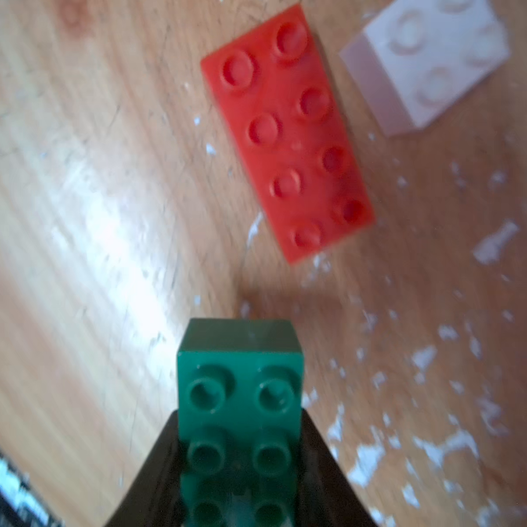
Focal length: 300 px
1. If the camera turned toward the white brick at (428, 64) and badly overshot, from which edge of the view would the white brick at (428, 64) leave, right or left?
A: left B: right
A
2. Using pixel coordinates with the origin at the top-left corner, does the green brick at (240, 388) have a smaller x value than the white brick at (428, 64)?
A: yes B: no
A
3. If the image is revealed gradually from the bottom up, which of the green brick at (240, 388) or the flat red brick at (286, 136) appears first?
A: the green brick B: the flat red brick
A
